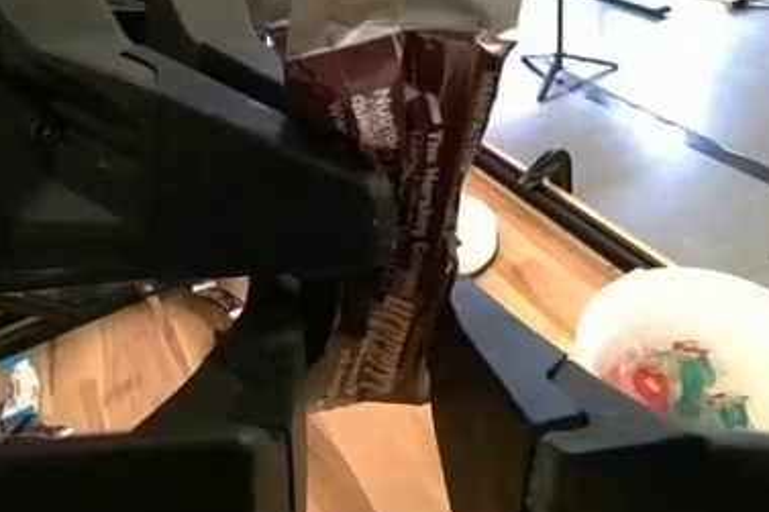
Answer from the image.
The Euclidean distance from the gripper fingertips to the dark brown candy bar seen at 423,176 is 1.2 inches.
